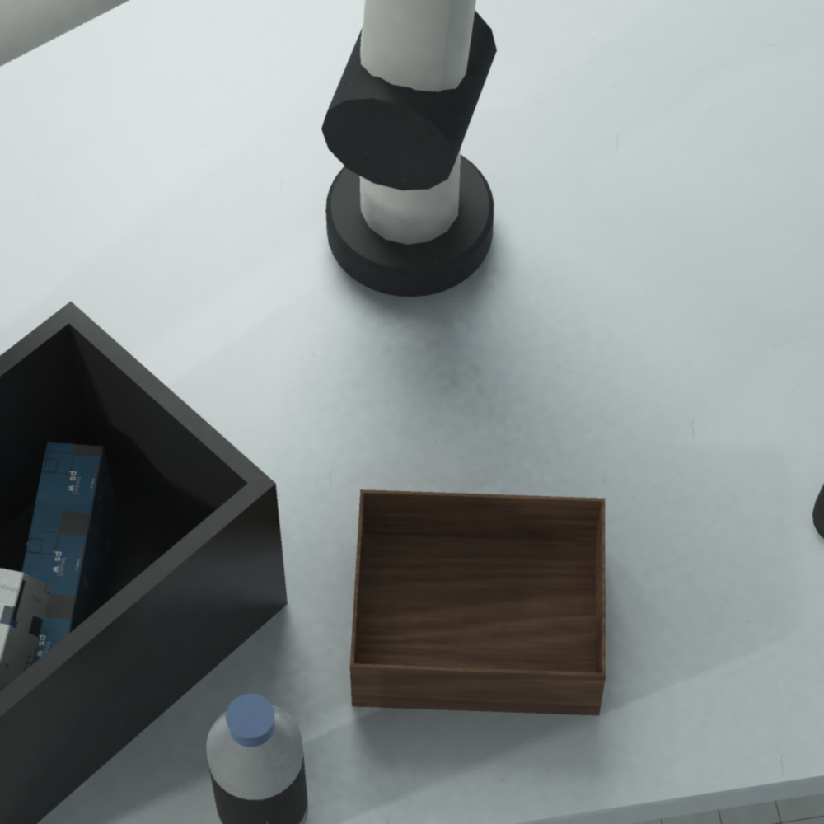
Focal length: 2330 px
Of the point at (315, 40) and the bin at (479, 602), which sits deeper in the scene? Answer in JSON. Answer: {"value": "point at (315, 40)"}
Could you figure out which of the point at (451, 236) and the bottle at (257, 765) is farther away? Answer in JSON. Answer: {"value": "point at (451, 236)"}
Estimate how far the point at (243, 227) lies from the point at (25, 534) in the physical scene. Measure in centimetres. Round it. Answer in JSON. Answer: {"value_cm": 31}
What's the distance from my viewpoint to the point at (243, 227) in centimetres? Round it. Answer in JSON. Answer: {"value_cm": 181}
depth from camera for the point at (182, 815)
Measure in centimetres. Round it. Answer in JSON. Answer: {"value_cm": 155}
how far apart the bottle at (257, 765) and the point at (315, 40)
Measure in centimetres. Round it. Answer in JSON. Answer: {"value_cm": 70}
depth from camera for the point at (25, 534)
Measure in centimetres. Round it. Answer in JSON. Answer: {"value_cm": 166}
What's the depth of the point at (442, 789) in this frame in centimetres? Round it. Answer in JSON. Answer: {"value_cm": 156}
